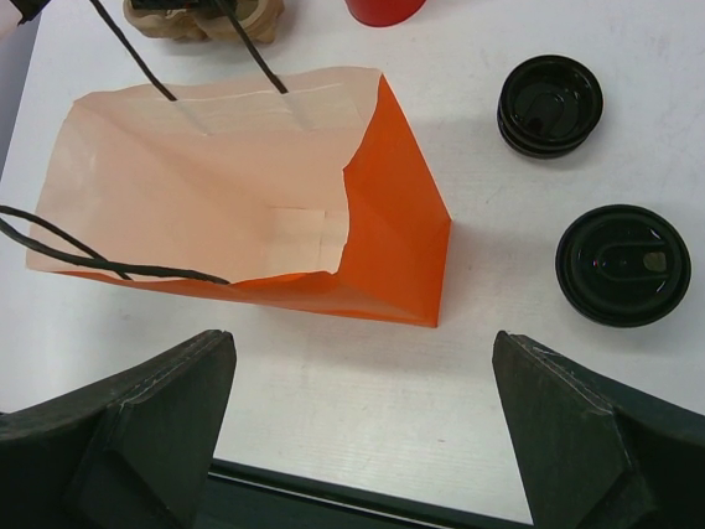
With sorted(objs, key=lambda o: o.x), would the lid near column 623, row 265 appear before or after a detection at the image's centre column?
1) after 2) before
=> 1
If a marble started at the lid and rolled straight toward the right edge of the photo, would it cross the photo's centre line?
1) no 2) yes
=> 1
